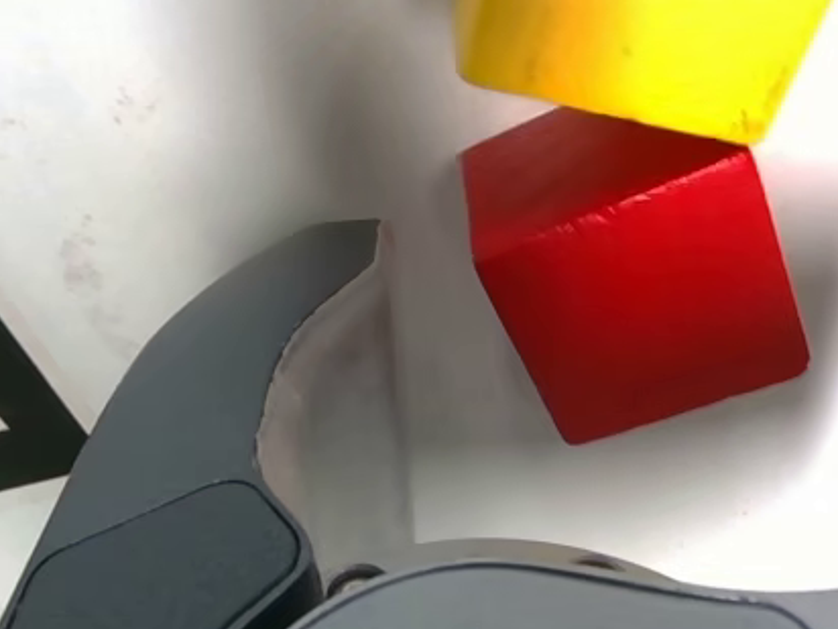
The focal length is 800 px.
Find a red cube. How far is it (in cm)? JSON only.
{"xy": [627, 259], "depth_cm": 11.1}
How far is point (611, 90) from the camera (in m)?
0.10
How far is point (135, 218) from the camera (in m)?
0.16
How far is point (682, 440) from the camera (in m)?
0.18
